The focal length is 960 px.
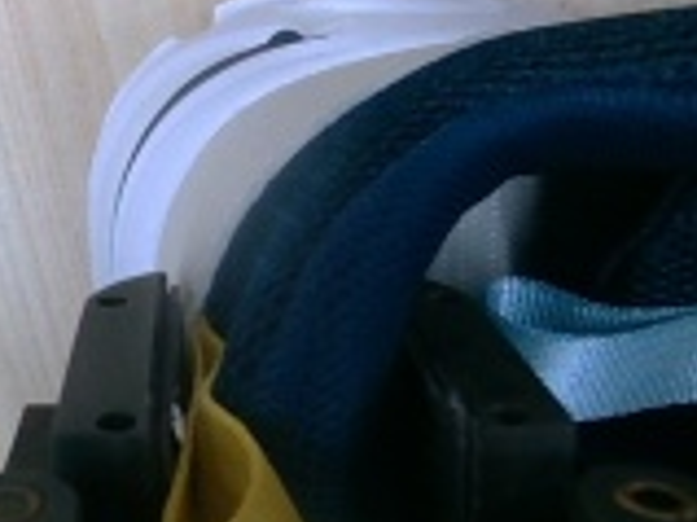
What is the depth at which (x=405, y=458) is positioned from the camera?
9.0cm

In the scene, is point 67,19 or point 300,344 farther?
point 67,19

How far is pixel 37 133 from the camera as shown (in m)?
0.170

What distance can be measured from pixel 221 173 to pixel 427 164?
4.6 centimetres

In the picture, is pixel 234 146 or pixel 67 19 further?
pixel 67 19

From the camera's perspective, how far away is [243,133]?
13.4cm

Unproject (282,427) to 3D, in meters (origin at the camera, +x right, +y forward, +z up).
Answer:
(-0.006, 0.086, -0.015)

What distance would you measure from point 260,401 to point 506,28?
9.1 cm

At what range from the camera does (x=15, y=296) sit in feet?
0.586

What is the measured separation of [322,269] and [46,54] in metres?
0.100

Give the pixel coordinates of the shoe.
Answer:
(576,190)

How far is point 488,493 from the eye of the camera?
78mm

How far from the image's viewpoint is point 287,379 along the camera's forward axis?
0.286 feet

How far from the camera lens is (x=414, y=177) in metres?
0.094

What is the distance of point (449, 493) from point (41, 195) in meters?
0.117

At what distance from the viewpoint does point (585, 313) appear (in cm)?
11.9

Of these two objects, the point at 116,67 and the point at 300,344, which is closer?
the point at 300,344

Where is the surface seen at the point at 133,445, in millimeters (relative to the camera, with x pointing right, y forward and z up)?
(-18, 76, -15)
